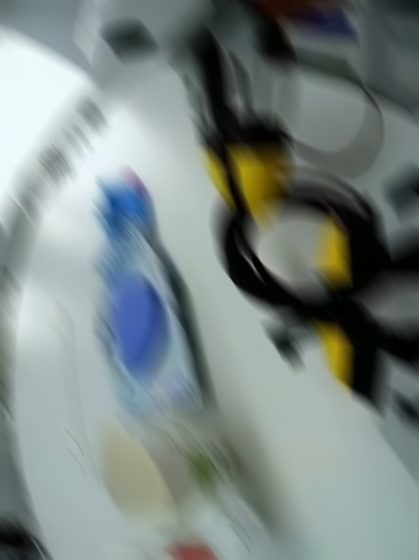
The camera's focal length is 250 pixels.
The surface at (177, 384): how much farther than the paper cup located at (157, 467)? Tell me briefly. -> Just about 9.4 centimetres.
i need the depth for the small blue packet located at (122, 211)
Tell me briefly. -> Maybe 35.6 centimetres.
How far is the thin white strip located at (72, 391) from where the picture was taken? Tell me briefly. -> The depth is 31.0 centimetres.
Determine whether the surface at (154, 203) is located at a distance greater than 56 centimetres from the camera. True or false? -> False.
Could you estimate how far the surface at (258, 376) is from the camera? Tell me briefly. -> 16.8 centimetres, roughly.
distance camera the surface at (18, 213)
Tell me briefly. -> That's 190.2 centimetres.
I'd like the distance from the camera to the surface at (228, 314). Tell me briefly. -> I'd estimate 20.0 centimetres.
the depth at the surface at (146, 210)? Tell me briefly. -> Somewhere near 31.8 centimetres.
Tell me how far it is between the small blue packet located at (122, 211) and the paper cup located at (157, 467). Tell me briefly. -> approx 34.6 centimetres
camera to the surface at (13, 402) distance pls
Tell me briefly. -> The camera is 54.1 centimetres from the surface at (13, 402).
